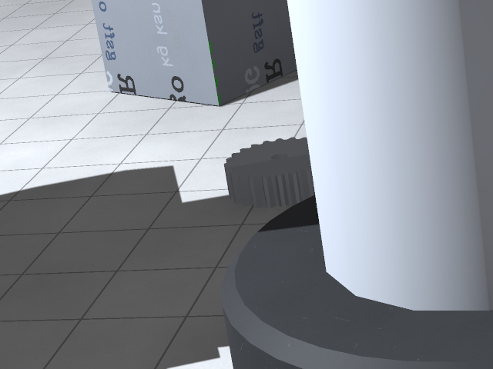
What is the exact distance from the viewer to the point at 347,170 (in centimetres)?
30.4

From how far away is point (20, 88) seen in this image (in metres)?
0.667

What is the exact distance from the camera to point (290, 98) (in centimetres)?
58.6

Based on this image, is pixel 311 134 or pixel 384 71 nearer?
pixel 384 71

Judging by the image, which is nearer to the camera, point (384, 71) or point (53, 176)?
point (384, 71)

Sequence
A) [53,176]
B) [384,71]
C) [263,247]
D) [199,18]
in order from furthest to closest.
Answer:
1. [199,18]
2. [53,176]
3. [263,247]
4. [384,71]

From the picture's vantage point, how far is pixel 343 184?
306 mm

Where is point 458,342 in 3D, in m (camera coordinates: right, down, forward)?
(0.045, 0.033, 0.288)

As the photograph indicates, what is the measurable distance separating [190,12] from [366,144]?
294 millimetres

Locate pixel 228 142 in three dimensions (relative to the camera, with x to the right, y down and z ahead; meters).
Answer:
(-0.007, -0.017, 0.543)

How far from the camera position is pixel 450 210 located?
0.293 m

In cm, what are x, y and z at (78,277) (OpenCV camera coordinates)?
(-5.4, 3.0, 44.0)

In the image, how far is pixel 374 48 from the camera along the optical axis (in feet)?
0.936

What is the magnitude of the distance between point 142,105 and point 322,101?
1.024 ft

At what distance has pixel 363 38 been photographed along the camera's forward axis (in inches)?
11.28

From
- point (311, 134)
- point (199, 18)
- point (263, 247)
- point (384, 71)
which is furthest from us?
point (199, 18)

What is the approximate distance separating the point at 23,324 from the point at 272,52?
0.769ft

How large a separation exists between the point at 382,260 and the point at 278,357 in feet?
0.104

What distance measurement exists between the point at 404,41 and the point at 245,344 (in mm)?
81

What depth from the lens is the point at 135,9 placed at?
603 millimetres

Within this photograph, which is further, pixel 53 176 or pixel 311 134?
pixel 53 176

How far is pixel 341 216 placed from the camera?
312 millimetres

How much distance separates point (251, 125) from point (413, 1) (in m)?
0.283
